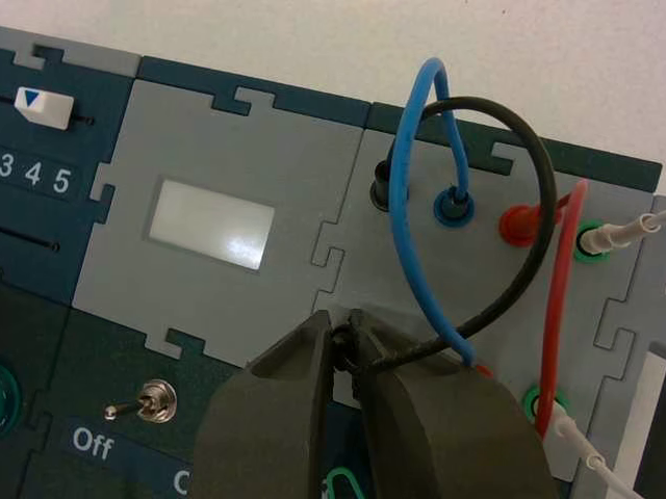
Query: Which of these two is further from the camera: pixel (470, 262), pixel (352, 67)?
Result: pixel (352, 67)
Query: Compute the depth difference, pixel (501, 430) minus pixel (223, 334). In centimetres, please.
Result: -9.6
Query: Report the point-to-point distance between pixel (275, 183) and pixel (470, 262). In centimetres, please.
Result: 7.7
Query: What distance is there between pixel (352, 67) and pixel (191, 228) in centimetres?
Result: 14.2
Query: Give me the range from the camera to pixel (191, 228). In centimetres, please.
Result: 17.3
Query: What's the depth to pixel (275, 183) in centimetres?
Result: 16.8
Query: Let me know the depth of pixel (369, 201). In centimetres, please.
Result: 16.2
